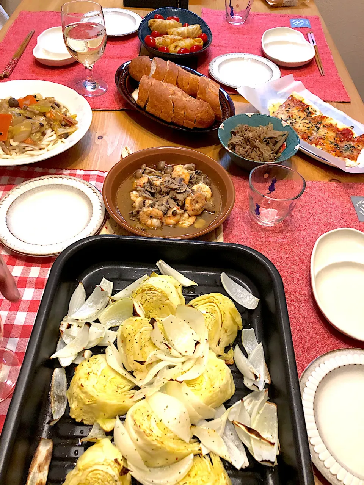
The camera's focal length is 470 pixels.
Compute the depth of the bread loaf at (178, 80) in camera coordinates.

Estimated at 92.5 centimetres.

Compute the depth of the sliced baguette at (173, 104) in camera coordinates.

Estimated at 88.0 centimetres.

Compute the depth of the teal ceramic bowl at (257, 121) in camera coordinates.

Estimated at 89.5 centimetres.

